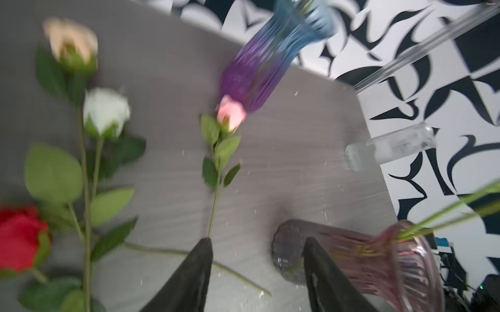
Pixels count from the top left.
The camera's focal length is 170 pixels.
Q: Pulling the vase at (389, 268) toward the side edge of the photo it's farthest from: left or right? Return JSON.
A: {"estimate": "left"}
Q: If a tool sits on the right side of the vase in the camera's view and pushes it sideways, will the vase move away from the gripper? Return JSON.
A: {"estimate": "no"}
